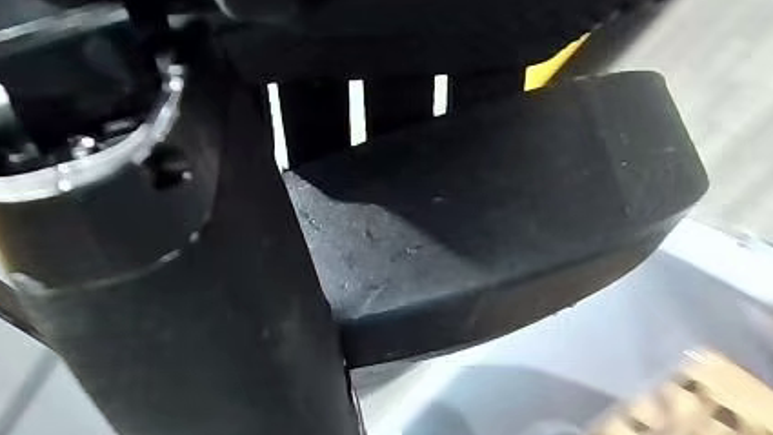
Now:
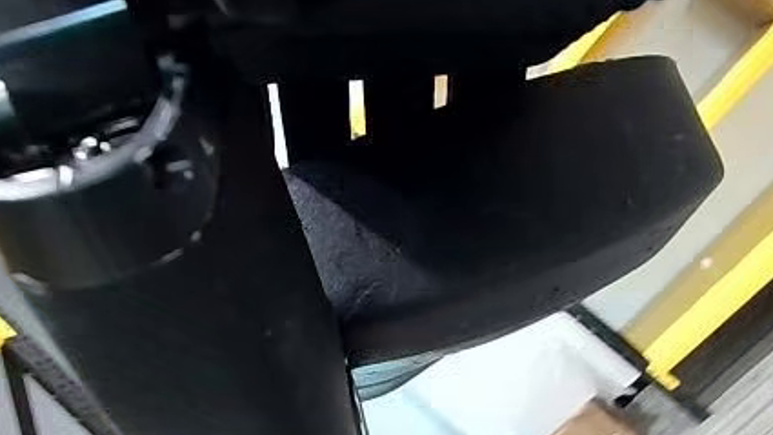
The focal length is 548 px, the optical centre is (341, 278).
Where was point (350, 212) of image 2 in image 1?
moved
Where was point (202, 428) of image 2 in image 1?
on the gripper
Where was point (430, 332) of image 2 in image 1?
on the gripper
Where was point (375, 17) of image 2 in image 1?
on the gripper
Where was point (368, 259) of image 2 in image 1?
moved
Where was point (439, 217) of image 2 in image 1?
moved
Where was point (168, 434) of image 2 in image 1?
on the gripper
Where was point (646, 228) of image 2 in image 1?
on the gripper
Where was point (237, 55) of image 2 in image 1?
on the gripper
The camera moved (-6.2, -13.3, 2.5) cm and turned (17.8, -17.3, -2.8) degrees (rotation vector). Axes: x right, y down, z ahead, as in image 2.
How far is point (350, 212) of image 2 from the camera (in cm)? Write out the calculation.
In image 1: it moved, so can't triangulate
Estimated depth ≈ 7.4 cm
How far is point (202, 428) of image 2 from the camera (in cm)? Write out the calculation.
In image 1: it moves with the camera, so can't triangulate
Estimated depth ≈ 6.9 cm
